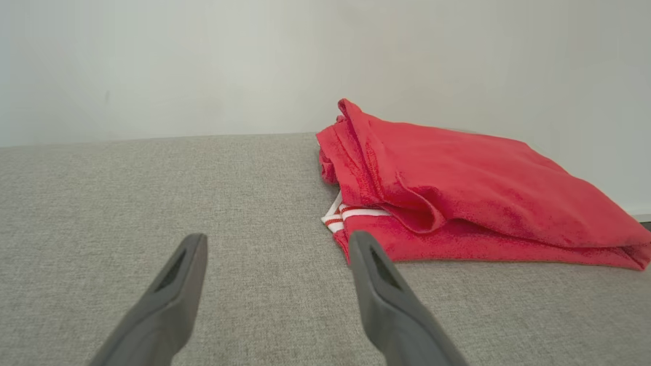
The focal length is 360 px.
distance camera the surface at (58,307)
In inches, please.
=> About 6.1 in.
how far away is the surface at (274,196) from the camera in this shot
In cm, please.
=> About 25.9 cm.
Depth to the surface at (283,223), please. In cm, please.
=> About 23.2 cm.
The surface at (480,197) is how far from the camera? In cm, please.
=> About 22.1 cm.
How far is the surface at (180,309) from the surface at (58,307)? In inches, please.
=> About 5.0 in.
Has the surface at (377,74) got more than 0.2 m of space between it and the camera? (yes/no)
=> Yes.
